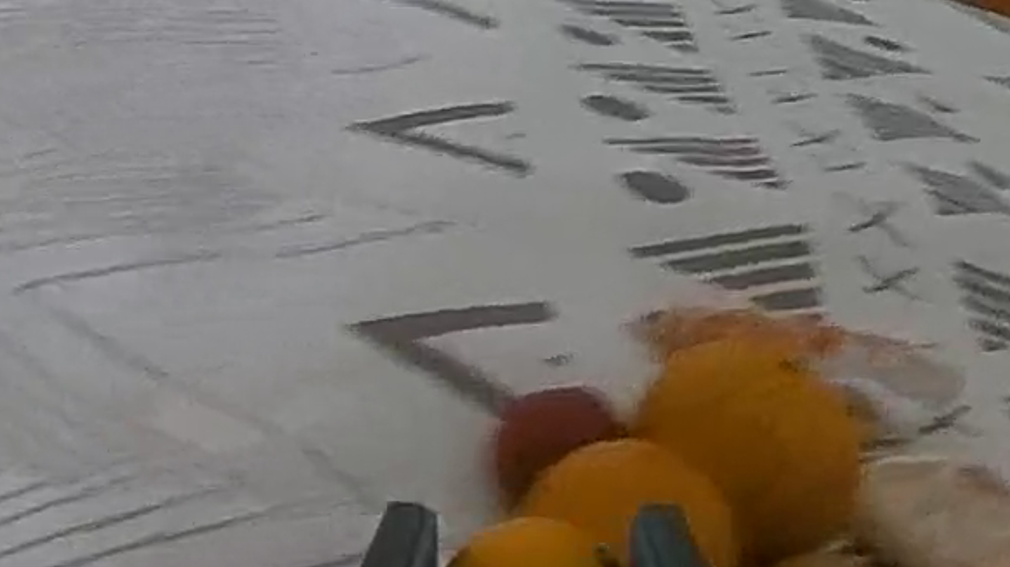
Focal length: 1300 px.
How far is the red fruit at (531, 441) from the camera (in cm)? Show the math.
Real size ≈ 2.3 cm
Endpoints: (493, 467), (602, 396)
Size in pixels = √((602 - 493)² + (467 - 396)²) = 130 px
Depth = focal length · real size / size in pixels = 1300 · 2.3 / 130 = 23.0 cm
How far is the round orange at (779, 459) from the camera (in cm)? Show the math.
Real size ≈ 4.4 cm
Endpoints: (684, 350), (842, 532)
Size in pixels = √((842 - 684)² + (532 - 350)²) = 241 px
Depth = focal length · real size / size in pixels = 1300 · 4.4 / 241 = 23.7 cm
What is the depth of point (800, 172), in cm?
35.4
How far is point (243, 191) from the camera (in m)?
0.283
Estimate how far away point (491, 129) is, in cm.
33.4
